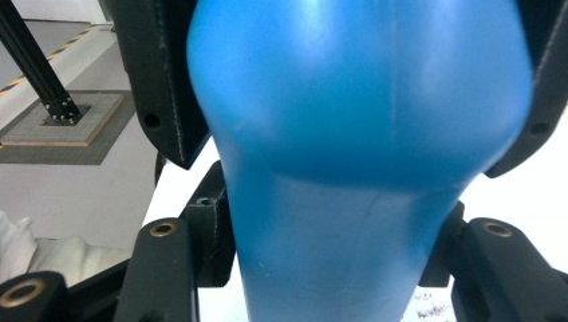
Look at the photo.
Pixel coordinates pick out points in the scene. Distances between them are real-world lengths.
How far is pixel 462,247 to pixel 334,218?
About 38 mm.
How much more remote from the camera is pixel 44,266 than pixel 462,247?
Pixel 44,266 is 278 mm farther back.
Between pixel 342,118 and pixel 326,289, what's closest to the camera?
pixel 342,118
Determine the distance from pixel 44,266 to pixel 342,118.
That's roughly 444 mm.
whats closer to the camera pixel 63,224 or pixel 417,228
That would be pixel 417,228.
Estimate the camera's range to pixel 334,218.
I'd estimate 50 mm.
